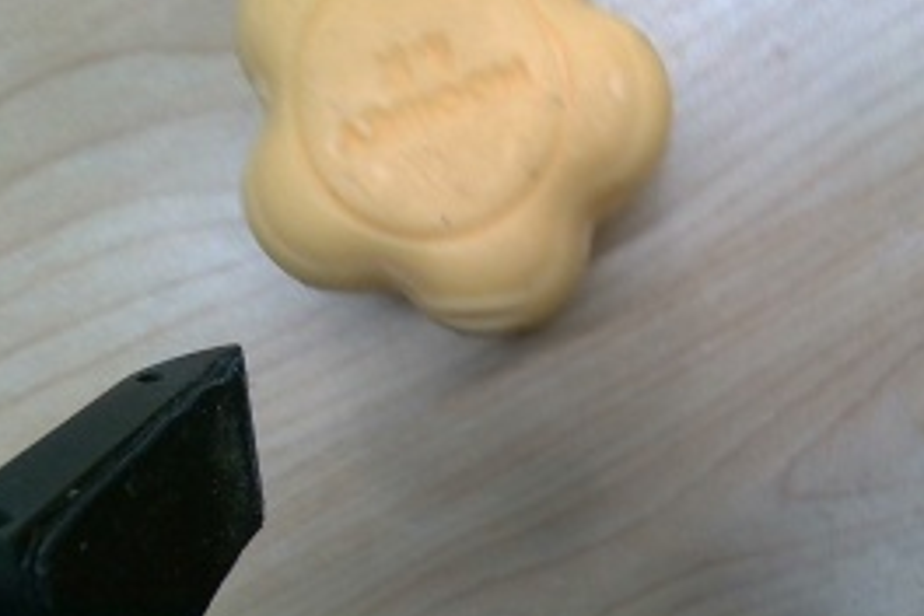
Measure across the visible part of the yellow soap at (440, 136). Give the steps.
Actual size ≈ 5.7 cm
Edges: (260, 136), (663, 136)
Size in pixels = 663 - 260 = 403 px
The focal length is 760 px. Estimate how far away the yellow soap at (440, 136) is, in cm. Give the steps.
Depth = focal length · actual size / size in pixels = 760 · 5.7 / 403 = 10.7 cm
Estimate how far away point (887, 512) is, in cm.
13.8
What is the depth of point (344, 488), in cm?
14.5
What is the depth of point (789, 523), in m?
0.140
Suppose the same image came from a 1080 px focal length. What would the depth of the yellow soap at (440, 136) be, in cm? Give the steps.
Depth = focal length · actual size / size in pixels = 1080 · 5.7 / 403 = 15.3 cm
